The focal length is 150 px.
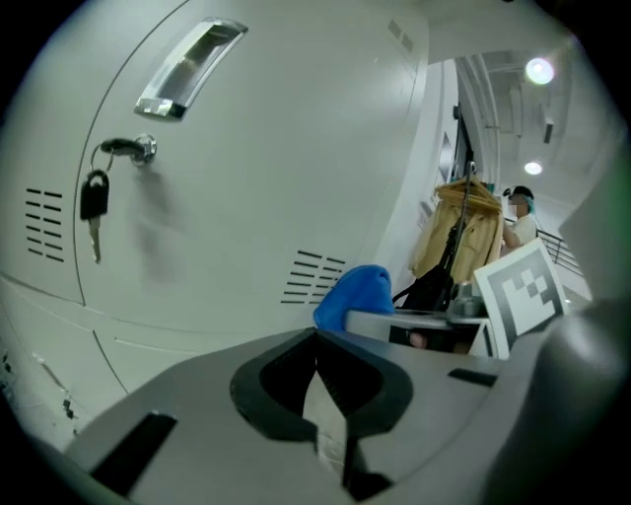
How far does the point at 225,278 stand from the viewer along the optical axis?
0.114 m

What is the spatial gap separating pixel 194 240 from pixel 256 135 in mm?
90

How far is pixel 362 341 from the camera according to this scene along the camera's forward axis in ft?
0.275

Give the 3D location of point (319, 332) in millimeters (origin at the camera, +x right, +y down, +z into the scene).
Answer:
(4, 56, 98)

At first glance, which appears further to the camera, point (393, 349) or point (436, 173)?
point (436, 173)

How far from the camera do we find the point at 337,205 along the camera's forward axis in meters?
0.143

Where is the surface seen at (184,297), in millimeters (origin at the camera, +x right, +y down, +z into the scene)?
(-110, 37, 100)

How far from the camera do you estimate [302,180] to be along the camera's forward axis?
0.118m

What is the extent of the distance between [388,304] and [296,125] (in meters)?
0.183

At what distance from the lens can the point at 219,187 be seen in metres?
0.091

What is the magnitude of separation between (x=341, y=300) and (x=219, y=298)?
0.118 metres

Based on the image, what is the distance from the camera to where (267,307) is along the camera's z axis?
14.2 centimetres

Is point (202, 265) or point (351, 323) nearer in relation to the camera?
point (202, 265)

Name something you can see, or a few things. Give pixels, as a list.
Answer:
- recessed handle (188, 70)
- key (94, 212)

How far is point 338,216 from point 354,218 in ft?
0.073

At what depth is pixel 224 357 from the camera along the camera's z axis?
6.0cm

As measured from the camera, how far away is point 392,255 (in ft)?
3.487

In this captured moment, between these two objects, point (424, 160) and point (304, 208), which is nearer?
point (304, 208)
